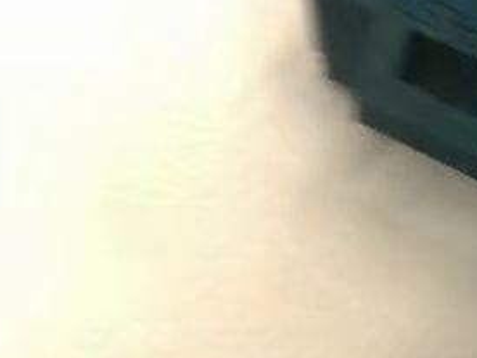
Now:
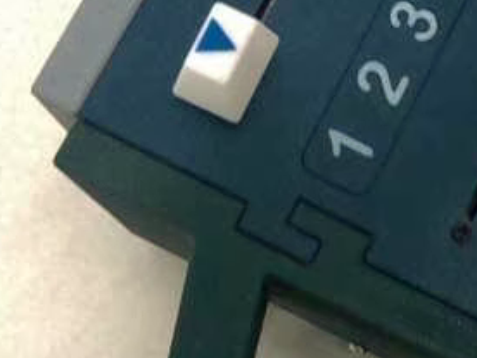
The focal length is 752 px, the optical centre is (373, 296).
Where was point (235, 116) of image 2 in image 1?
out of view
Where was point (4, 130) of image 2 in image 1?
[253, 30]
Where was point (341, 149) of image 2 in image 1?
out of view
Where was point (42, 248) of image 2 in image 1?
[272, 92]
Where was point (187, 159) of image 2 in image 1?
out of view
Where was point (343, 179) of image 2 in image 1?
out of view
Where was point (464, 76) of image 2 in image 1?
out of view
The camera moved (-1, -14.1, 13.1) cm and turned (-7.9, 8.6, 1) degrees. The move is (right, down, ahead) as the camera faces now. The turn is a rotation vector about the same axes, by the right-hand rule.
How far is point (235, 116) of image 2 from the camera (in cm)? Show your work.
In image 1: out of view, so can't triangulate
Depth by eye ≈ 14.3 cm
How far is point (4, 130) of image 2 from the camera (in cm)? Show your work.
In image 1: (253, 30)
Lens distortion: small
Without the rotation = (253, 30) rotated by (7.9, -8.6, -1) degrees = (116, -103)
Parallax in y = -103 - 130 = -233 px
Pixels from centre = -103 - 296 = -399 px
Depth = (focal length × move down - pixels from centre × move ahead) / parallax = (752 × (-14.1) - (-399) × 13.1) / (-233) = (-10603.2 - (-5226.9)) / (-233) = -5376.3 / (-233) = 23.1 cm
